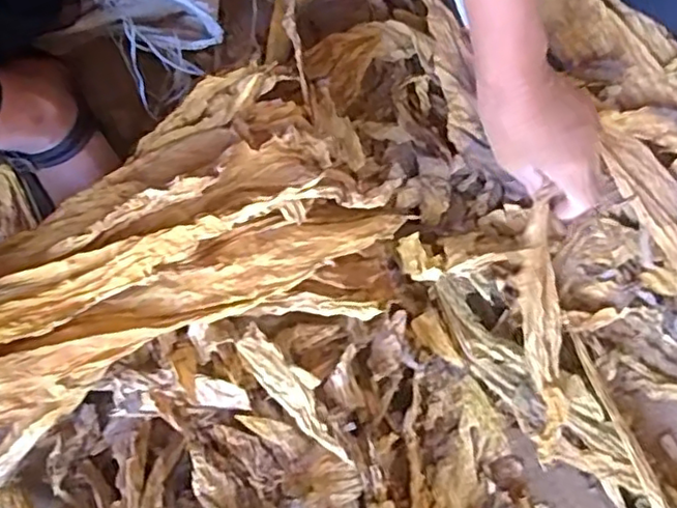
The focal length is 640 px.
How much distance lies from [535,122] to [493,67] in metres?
0.049

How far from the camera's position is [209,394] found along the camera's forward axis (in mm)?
443

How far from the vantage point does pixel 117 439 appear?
1.522 feet

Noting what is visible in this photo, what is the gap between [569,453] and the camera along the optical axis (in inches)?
20.87

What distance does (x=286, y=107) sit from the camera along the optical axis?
0.434 meters

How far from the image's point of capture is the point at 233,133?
0.420 m

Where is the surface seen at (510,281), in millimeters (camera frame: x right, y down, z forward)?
(136, 21, 527)

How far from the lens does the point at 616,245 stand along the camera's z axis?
54.8cm

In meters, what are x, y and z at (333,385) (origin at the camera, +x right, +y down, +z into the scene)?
(-0.004, 0.093, 0.469)

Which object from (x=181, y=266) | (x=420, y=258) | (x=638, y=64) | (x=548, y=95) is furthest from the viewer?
(x=638, y=64)

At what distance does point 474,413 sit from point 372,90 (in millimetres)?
279

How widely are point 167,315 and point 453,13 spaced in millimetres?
345

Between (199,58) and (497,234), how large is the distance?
29.4 centimetres

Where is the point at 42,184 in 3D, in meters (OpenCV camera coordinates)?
(-0.226, -0.053, 0.472)

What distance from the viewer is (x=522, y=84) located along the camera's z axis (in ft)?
1.387

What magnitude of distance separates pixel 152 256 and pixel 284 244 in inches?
3.45

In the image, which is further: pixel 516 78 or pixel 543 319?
pixel 543 319

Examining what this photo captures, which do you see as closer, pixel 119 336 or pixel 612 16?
pixel 119 336

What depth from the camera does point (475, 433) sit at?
0.531 m

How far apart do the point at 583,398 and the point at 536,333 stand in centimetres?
6.7

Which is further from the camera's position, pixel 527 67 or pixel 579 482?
pixel 579 482

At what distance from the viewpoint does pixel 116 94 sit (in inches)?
21.01

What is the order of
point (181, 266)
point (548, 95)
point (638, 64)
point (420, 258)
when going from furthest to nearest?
point (638, 64) → point (420, 258) → point (548, 95) → point (181, 266)
